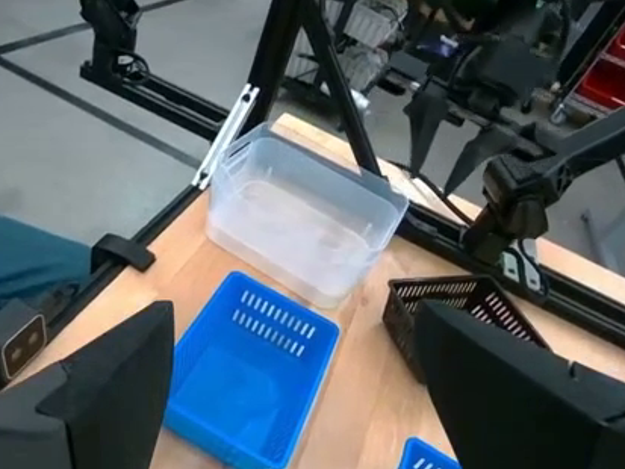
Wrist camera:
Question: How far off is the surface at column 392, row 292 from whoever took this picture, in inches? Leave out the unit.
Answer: 20.3

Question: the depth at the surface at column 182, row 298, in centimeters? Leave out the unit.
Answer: 46.7

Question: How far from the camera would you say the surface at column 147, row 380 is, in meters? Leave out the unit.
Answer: 0.081

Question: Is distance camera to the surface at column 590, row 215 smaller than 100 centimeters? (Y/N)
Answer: N.

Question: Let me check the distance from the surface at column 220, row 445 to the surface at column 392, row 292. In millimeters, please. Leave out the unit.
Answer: 244

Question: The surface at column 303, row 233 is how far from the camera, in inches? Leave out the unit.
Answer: 19.4

